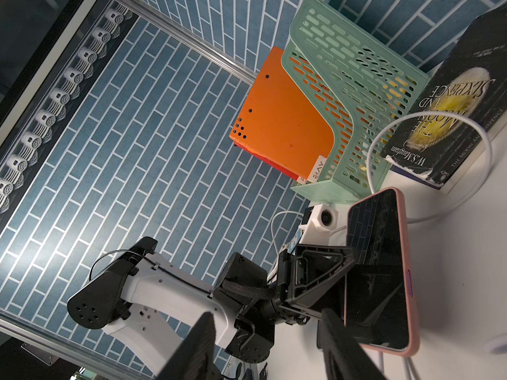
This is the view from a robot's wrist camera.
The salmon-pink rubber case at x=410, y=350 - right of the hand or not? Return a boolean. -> true
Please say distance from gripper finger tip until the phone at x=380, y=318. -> 0.139 metres
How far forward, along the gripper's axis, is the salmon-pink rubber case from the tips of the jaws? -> 0.031 metres
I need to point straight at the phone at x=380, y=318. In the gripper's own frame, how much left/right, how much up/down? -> right 0.099 metres, down 0.079 metres
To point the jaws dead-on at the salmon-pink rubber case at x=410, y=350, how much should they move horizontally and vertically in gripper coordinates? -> right 0.107 metres, down 0.074 metres
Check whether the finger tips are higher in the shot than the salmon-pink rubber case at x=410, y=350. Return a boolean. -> true
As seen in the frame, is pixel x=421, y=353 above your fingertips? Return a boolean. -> false
